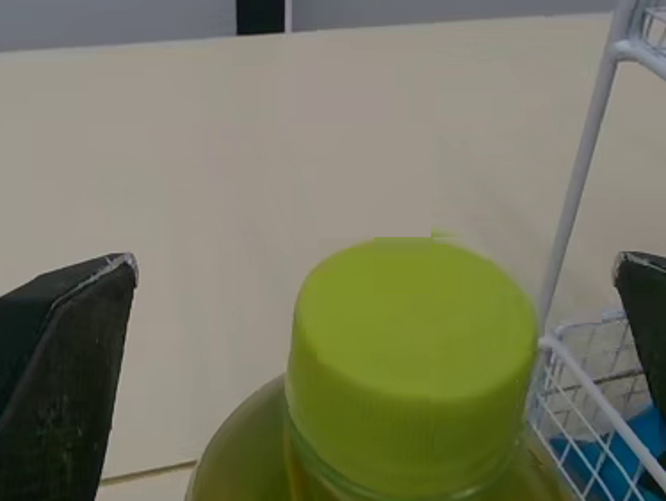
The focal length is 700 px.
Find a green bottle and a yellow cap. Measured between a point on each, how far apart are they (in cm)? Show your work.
Green bottle: at (378, 494), depth ≈ 7.5 cm
Yellow cap: at (414, 332), depth ≈ 7.4 cm
Gap in the image plane ≈ 1.8 cm
Depth gap = 7.5 - 7.4 = 0.1 cm
Total distance = √(gap in the image plane² + depth gap²) = √(1.8² + 0.1²) = 1.8 cm
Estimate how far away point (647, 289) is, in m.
0.093
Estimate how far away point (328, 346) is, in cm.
7.1
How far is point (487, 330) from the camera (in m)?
0.076
